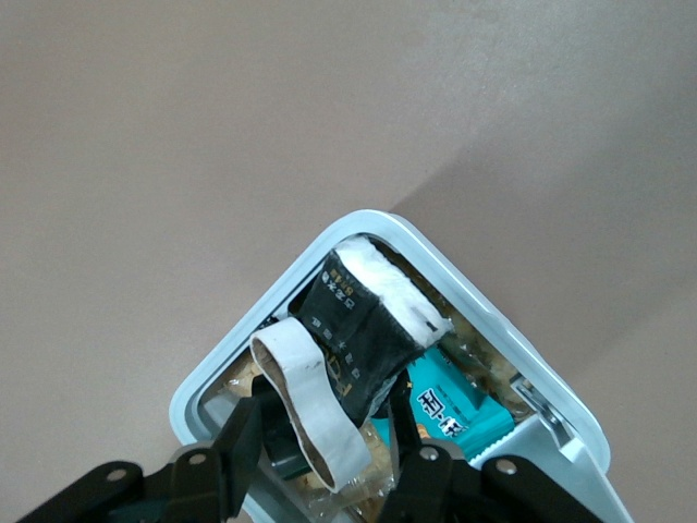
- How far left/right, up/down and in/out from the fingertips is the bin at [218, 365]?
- The fingertips need to go 5.3cm to the left, 0.6cm up and 4.0cm forward.
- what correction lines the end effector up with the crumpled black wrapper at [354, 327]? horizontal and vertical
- It needs 1.2cm to the right and 3.7cm up.
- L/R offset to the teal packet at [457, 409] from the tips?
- Roughly 6.0cm to the right for the teal packet at [457, 409].
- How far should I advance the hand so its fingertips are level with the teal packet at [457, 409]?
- Roughly 2.7cm.
